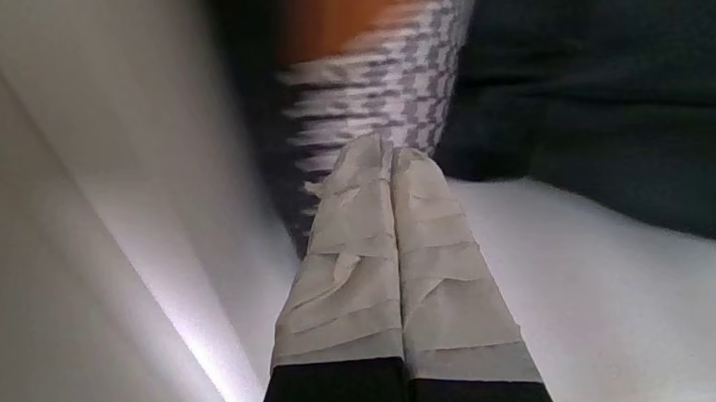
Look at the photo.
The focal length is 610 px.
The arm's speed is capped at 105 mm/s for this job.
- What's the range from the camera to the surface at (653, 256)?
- ~44.7 cm
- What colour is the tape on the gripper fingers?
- Off-white
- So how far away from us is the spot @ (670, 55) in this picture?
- ~43.0 cm
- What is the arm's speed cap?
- 105 mm/s
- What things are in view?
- Patterned fringed cloth, dark fabric, orange-brown item, pale surface, taped gripper fingers
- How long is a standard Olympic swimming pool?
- 50 metres
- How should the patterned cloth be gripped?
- Pinch a fold gently and lift slowly so the fringe doesn't snag.
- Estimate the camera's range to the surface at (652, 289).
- ~43.3 cm
